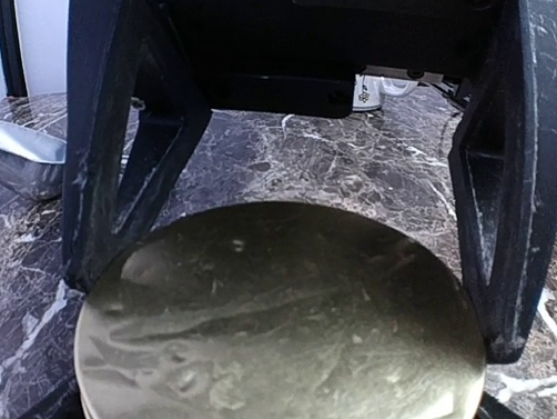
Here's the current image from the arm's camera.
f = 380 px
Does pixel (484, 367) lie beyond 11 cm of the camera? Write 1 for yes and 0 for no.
0
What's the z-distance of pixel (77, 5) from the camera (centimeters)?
Pixel (77, 5) sits about 7.3 cm away.
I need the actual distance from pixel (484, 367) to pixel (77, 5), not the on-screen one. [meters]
roughly 0.117 m
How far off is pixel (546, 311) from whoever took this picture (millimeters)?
It's 149 mm away.
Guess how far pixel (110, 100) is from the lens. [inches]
Around 2.9 in.
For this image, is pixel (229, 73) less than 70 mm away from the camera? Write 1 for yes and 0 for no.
0
